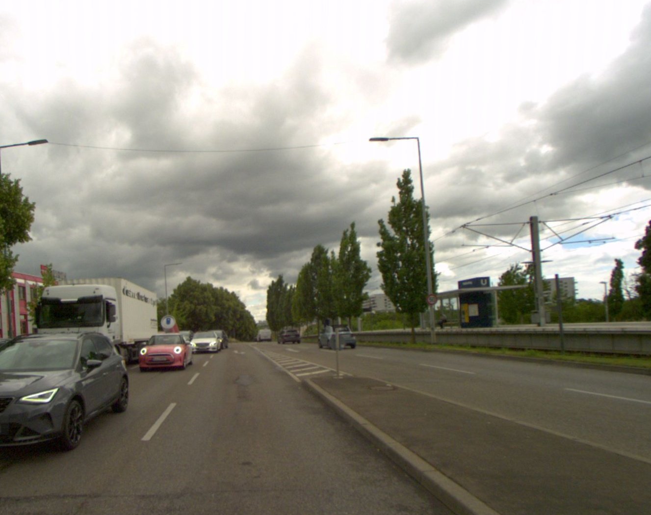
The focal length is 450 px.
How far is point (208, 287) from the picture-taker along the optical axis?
74.6m

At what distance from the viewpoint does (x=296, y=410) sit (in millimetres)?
8348

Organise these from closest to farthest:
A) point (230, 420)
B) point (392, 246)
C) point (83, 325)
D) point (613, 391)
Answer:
point (230, 420) < point (613, 391) < point (83, 325) < point (392, 246)

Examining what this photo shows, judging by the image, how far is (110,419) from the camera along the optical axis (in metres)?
7.32

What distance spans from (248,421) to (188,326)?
68.4 meters

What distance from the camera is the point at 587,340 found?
23.2 m

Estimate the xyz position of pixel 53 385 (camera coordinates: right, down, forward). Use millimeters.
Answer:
(-3547, 1624, 5092)

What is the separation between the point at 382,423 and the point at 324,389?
3.74 m

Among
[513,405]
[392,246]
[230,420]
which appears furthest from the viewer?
[392,246]

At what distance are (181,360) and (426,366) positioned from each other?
8617mm

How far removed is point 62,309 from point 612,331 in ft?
73.5

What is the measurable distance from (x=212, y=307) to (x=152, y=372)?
61.2m

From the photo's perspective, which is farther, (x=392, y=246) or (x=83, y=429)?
(x=392, y=246)

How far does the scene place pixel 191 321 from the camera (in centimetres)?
7068

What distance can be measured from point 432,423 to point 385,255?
21.7 metres

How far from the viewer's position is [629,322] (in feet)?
212

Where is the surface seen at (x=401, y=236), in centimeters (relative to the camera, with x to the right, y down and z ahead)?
(404, -103, 2782)

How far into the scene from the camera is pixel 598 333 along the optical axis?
72.1 ft

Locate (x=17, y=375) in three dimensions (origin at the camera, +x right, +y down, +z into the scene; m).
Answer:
(-4.98, 1.85, 6.23)

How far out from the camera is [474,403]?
938 centimetres

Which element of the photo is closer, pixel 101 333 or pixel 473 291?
pixel 101 333

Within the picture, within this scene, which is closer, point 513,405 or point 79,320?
point 513,405

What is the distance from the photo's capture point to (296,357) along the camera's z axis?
2211 cm
